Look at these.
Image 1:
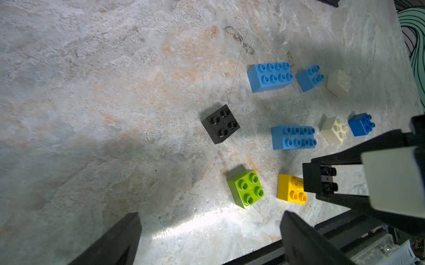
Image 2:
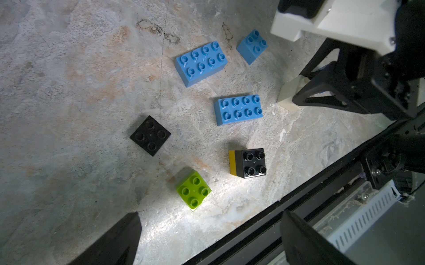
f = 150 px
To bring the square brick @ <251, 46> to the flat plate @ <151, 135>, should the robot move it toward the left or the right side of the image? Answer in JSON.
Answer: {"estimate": "left"}
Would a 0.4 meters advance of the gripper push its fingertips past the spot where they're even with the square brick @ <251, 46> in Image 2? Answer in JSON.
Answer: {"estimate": true}
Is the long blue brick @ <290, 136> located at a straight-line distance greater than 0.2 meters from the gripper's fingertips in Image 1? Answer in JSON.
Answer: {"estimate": false}
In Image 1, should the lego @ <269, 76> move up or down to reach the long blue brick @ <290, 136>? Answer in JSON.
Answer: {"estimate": "down"}
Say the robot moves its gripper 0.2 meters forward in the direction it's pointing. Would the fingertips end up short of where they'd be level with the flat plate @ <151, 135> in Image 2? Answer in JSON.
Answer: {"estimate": false}
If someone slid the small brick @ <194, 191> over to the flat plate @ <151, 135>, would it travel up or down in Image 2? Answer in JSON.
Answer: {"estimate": "up"}
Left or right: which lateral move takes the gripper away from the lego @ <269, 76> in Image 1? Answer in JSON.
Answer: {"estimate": "left"}
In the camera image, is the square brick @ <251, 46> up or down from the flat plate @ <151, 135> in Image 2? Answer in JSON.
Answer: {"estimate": "up"}
